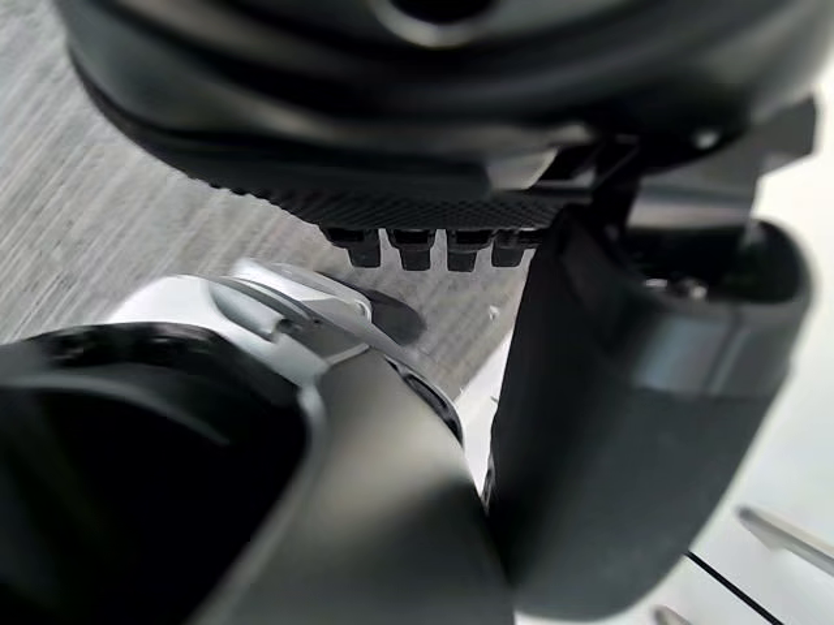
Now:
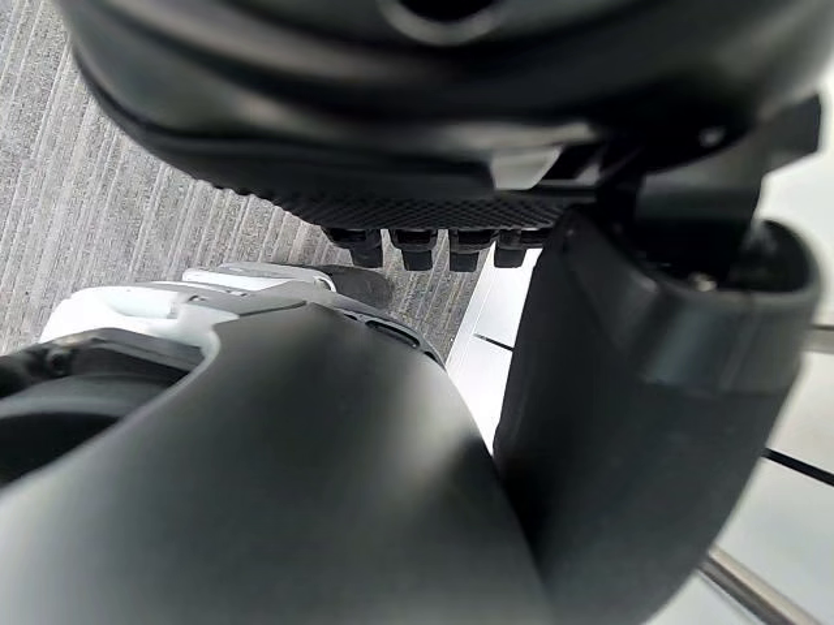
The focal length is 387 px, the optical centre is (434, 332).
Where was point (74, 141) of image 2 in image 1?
hidden
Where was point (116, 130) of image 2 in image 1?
hidden
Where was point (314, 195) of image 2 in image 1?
on the gripper
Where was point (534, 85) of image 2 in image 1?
on the gripper
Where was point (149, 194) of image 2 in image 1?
hidden
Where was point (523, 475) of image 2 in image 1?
on the gripper
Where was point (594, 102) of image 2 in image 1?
on the gripper
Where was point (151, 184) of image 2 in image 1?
hidden
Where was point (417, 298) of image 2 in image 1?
[443, 346]
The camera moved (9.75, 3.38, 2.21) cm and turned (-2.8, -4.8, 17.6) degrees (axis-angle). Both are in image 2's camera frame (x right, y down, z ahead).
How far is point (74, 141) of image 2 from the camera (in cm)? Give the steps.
Same point in image 1: hidden, so can't triangulate
Estimated depth ≈ 51.1 cm
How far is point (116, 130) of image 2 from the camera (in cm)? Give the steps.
Same point in image 1: hidden, so can't triangulate
Estimated depth ≈ 51.7 cm
